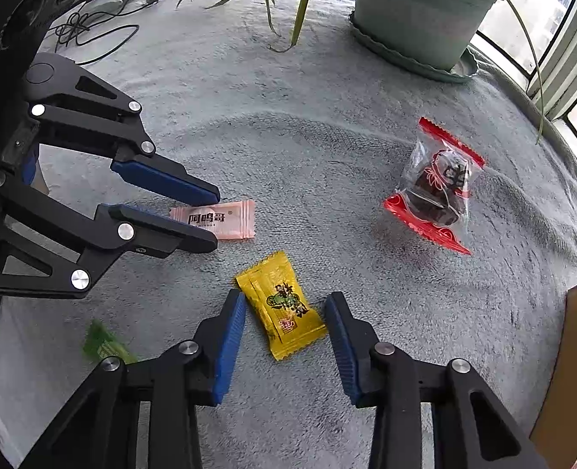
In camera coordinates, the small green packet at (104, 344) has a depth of 11 cm.
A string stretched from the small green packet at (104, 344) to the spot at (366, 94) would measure 24 cm.
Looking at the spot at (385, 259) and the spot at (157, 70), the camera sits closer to the spot at (385, 259).
